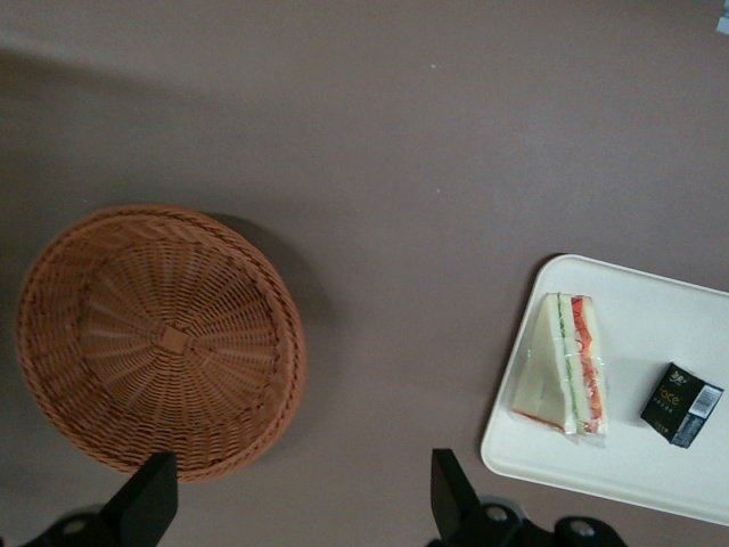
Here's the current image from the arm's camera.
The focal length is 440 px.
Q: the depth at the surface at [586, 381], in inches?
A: Approx. 16.2 in
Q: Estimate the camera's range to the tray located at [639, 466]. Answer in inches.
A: Approx. 20.1 in
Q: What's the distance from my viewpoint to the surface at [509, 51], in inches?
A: Approx. 16.7 in
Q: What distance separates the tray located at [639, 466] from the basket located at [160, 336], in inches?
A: Approx. 22.2 in
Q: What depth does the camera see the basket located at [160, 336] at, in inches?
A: Approx. 18.6 in
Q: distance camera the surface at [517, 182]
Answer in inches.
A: Approx. 17.7 in
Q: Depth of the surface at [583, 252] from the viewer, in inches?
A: Approx. 18.2 in
